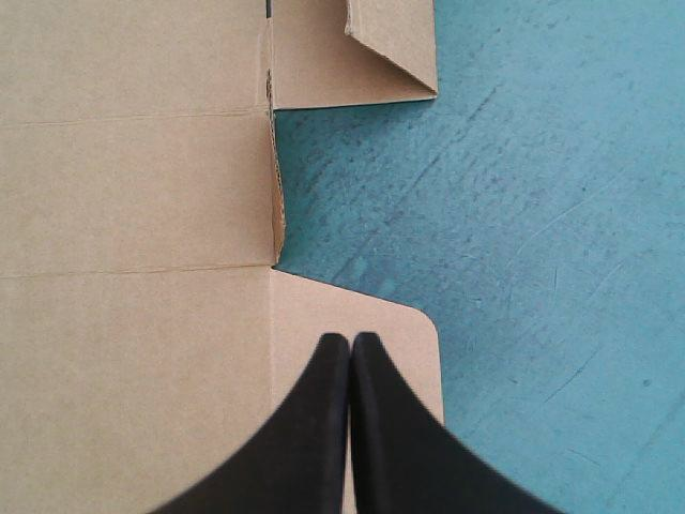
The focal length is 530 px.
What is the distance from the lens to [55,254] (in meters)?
0.33

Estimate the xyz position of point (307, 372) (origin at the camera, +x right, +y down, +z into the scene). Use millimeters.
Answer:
(-6, 26, 98)

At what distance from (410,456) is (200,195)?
0.919ft

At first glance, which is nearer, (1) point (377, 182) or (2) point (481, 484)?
(2) point (481, 484)

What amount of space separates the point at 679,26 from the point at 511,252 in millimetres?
173

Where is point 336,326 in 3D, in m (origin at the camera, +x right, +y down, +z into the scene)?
(-0.003, 0.056, 0.314)

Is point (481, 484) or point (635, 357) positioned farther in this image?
point (635, 357)

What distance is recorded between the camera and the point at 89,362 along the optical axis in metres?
0.32

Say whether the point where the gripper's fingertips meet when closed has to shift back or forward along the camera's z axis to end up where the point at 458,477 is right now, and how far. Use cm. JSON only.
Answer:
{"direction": "back", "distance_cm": 5.6}

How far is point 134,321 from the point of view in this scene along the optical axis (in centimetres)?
32.2

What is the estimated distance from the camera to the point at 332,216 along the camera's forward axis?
1.064 ft

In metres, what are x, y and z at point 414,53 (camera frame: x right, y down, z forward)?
(0.041, -0.101, 0.299)

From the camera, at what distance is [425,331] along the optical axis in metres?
0.31

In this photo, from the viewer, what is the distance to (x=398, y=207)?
1.058 feet

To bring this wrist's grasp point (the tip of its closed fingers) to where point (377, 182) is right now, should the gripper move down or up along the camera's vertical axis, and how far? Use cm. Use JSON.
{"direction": "up", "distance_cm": 6.3}

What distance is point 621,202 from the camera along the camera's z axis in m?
0.32

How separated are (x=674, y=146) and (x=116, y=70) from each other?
1.140 ft

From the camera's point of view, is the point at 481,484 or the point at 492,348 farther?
the point at 492,348

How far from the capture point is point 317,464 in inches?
2.75

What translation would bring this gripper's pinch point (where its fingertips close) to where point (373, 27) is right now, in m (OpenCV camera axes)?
(0.014, -0.133, 0.139)

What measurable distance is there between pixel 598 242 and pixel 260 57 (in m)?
0.24

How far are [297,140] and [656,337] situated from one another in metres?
0.24

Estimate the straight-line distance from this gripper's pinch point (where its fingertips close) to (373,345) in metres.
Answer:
0.02

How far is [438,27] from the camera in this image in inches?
13.10

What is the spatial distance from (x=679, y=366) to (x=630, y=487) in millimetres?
73
